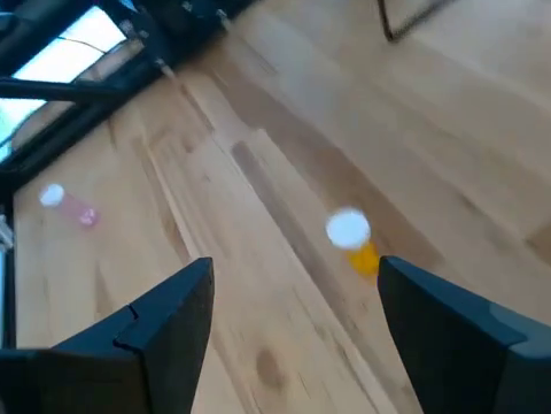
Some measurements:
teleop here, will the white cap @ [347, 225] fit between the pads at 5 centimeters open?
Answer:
Yep.
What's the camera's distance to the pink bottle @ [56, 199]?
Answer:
About 40.3 centimeters from the camera.
